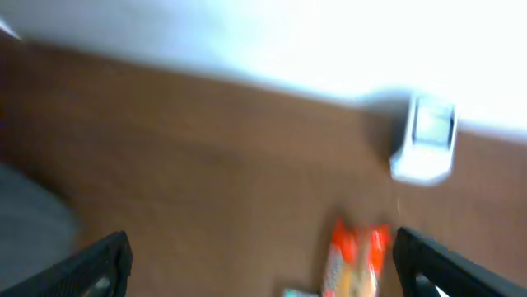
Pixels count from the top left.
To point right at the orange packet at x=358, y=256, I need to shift 14.2 cm right and 24.8 cm down.
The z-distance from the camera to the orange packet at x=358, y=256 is 40.0 cm.
